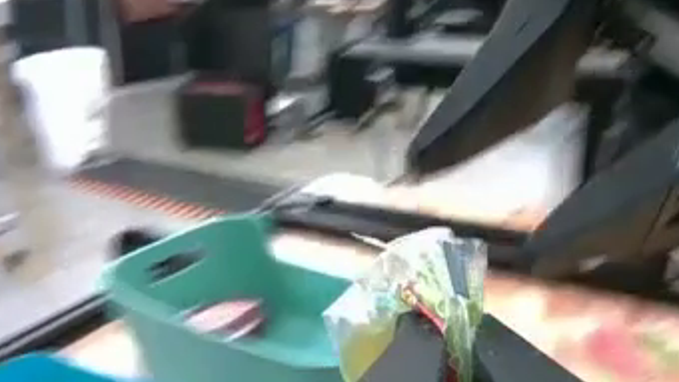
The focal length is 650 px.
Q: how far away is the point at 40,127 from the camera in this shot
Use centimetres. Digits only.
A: 384.5
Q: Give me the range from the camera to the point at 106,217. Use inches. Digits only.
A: 125.3
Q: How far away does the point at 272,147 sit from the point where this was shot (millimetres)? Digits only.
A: 4300
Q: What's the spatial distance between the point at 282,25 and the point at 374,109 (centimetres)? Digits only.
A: 87.1
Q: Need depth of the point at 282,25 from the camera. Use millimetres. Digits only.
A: 4484
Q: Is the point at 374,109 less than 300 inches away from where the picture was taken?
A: Yes.
